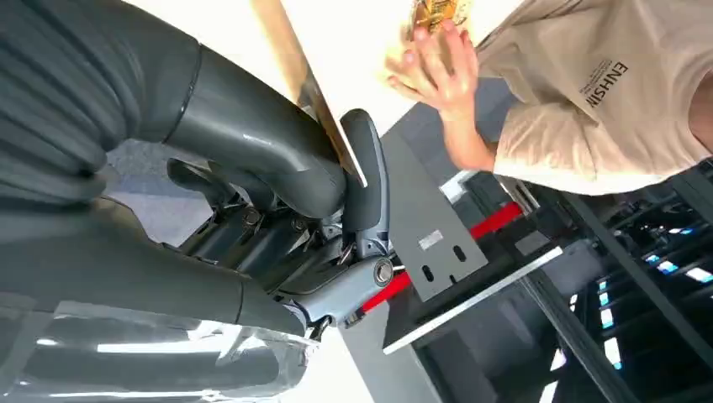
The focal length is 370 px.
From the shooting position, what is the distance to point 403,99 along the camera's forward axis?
21.74 inches

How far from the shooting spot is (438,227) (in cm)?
102.5

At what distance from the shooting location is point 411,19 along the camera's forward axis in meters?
0.425
